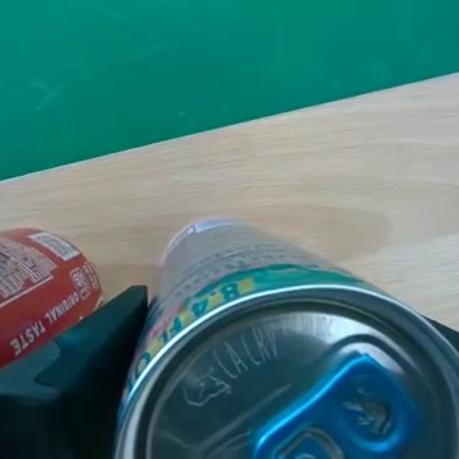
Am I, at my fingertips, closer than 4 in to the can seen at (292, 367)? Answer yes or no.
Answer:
Yes
